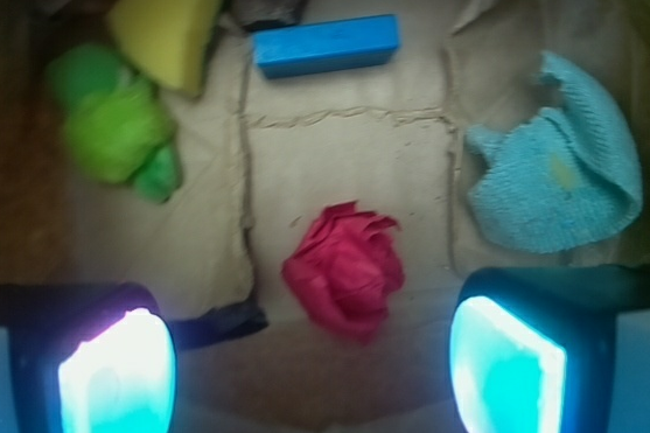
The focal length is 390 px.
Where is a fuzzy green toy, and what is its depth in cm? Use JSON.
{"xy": [117, 123], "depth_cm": 15.8}
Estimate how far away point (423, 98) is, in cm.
18.3
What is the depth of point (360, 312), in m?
0.14
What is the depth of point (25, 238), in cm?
16.1
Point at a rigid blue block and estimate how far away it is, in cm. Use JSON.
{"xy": [326, 44], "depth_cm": 15.6}
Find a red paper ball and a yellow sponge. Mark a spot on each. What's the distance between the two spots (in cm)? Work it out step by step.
Red paper ball: at (346, 269), depth: about 14.6 cm
Yellow sponge: at (168, 8), depth: about 14.7 cm
Difference across the image: about 12.2 cm
Depth difference = 14.7 - 14.6 = 0.1 cm
Distance = sqrt(difference across the image^2 + depth difference^2) = sqrt(12.2^2 + 0.1^2) = 12.2 cm
